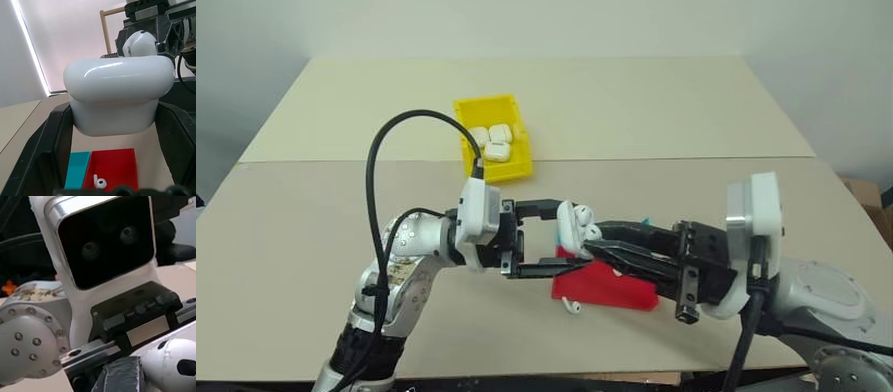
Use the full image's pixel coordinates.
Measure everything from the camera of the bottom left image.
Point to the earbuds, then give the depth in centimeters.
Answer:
[181,365], 9.1 centimeters

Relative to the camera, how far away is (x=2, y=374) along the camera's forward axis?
0.272 m

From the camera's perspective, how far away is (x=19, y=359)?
26.5cm

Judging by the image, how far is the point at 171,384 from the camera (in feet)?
0.299

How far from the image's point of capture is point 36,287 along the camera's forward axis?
27.2 centimetres

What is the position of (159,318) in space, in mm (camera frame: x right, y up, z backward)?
(26, -10, -171)

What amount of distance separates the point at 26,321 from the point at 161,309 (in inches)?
4.36

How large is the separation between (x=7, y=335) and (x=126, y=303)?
0.107m

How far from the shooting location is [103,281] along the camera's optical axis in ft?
0.584

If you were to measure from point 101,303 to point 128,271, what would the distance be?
20 millimetres

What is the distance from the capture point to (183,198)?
0.194 m

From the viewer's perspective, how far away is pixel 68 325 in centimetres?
25.5

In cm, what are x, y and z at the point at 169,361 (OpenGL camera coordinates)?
(1.7, -1.6, -9.2)

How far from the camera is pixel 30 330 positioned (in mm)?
255
